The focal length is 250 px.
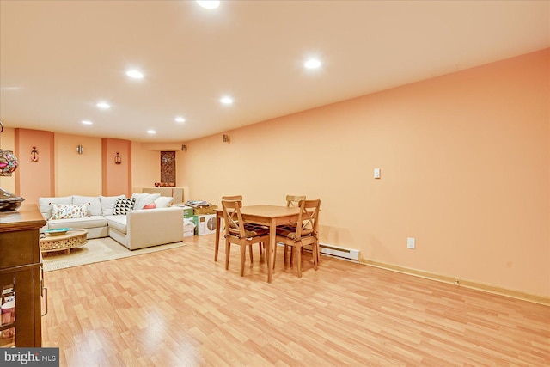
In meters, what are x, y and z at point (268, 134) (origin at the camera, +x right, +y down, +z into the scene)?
(-0.12, -0.93, 4.77)

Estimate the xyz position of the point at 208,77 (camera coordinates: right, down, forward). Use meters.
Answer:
(-0.76, -1.21, 2.88)

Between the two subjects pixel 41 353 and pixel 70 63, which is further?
pixel 70 63

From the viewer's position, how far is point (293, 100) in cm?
366

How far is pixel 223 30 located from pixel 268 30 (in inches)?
13.8

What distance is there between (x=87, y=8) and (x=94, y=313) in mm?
2330

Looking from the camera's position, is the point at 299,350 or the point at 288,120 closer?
the point at 299,350

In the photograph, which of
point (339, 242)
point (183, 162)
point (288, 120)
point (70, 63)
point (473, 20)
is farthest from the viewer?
point (183, 162)

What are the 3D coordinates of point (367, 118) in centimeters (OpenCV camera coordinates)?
(125, -88, 340)

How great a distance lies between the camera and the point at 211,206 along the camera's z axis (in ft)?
18.4

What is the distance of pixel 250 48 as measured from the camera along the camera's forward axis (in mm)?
2236

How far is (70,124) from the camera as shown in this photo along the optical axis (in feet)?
16.6

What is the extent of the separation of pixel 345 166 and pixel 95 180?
21.0ft

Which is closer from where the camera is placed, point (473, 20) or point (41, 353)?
point (41, 353)

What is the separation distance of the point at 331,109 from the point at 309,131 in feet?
1.60

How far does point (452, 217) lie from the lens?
9.03ft

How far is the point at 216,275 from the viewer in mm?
2992

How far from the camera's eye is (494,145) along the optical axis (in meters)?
2.51

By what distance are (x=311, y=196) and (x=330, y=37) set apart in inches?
96.7

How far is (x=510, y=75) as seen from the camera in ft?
7.96

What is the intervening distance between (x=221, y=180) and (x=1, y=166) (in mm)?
4564

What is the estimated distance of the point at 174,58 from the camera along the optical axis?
2402mm

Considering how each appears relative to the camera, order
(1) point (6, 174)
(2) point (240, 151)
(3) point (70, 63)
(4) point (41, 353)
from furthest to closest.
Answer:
(2) point (240, 151) > (3) point (70, 63) > (1) point (6, 174) > (4) point (41, 353)
